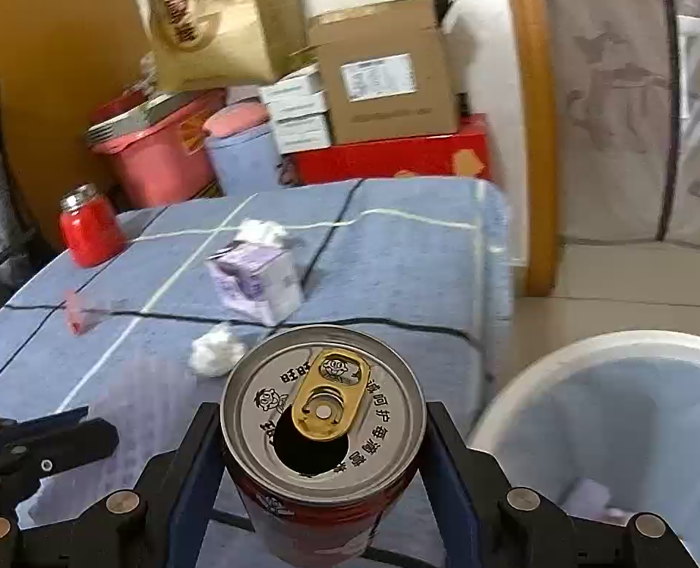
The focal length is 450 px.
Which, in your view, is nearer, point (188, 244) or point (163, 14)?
point (188, 244)

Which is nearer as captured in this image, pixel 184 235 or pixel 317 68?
pixel 184 235

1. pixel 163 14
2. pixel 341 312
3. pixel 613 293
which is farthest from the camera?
pixel 613 293

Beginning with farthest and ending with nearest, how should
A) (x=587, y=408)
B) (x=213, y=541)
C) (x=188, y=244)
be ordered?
(x=188, y=244), (x=587, y=408), (x=213, y=541)

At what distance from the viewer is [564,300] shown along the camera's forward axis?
1096 millimetres

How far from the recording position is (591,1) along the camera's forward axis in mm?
868

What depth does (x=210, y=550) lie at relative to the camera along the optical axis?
192 millimetres

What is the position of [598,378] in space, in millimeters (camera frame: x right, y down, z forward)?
(167, 61, 263)

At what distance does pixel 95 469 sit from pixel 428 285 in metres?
0.27

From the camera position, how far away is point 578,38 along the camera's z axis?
0.94 meters

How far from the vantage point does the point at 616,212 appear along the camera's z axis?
118.8 centimetres

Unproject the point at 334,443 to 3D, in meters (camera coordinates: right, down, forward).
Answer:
(-0.003, 0.037, 0.101)

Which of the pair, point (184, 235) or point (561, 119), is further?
point (561, 119)

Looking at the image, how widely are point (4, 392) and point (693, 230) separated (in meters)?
1.63

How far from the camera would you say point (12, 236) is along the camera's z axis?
0.61 metres

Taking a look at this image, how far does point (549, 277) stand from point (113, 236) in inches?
38.95

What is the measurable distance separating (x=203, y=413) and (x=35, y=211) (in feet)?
3.12

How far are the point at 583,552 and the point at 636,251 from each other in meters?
1.42

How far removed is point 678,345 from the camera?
0.794 ft

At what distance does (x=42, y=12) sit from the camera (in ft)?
2.36

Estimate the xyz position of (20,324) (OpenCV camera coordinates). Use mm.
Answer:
(-411, 47, 453)

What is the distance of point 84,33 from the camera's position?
84.5 cm

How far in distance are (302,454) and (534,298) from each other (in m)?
1.14
